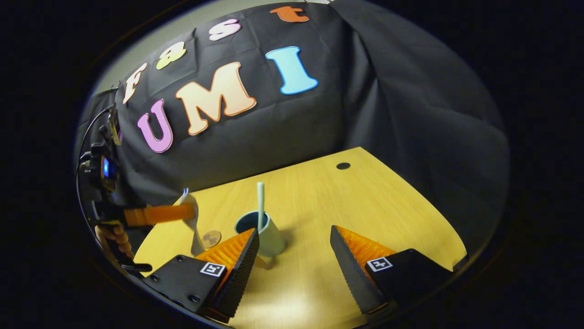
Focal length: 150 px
**Camera-to-cup seen at (263, 232) range (cm)? Reply in plain English.**
The depth of the cup seen at (263, 232) is 22.6 centimetres.

**How much farther away does point (325, 128) sit than point (270, 88) (cm)? Reply in plain English.**
In this image, point (325, 128) is behind point (270, 88) by roughly 9.8 centimetres.

**checking depth order, point (204, 129) or point (310, 183) nearer the camera? Reply in plain English.**
For point (204, 129) versus point (310, 183), closer to the camera is point (310, 183).

**What's the depth of point (253, 82) in this frame (cm)? Reply in plain English.**
The range from the camera to point (253, 82) is 54.1 centimetres.

**Work out how far point (309, 118) is from the camera's viewpoint. (Unit: cm) Reply in plain English.**
Point (309, 118) has a depth from the camera of 63.1 centimetres.

**Distance of point (255, 216) from the lens (cm)? Reply in plain English.**
The camera sees point (255, 216) at a depth of 28.5 centimetres.

**Checking: how far is point (255, 216) from point (325, 128) (cm)? Reply in plain English.**
As the crow flies, point (255, 216) to point (325, 128) is 55.2 centimetres.

